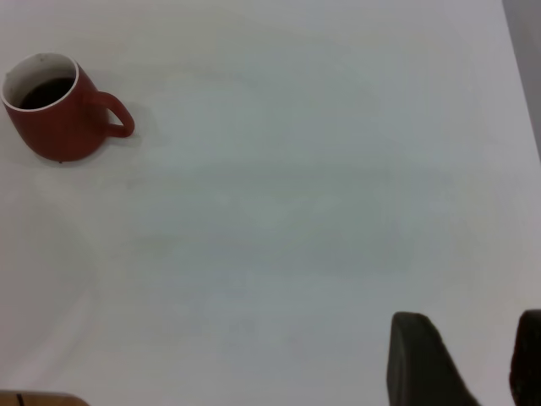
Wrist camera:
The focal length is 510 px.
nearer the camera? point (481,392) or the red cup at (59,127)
point (481,392)

